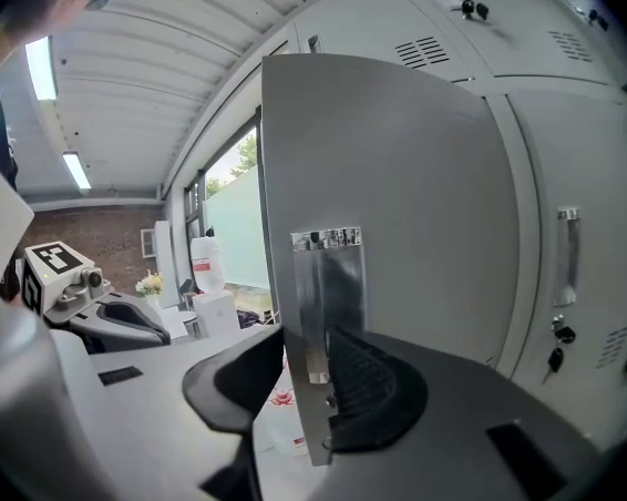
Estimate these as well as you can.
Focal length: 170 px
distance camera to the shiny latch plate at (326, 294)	0.11 metres
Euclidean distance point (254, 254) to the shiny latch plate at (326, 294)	1.69 metres
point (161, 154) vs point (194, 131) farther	Point (161, 154)
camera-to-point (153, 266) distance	3.02 metres
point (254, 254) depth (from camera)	1.68 metres
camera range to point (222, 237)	2.08 metres
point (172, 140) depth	1.72 metres
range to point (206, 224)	2.35 metres
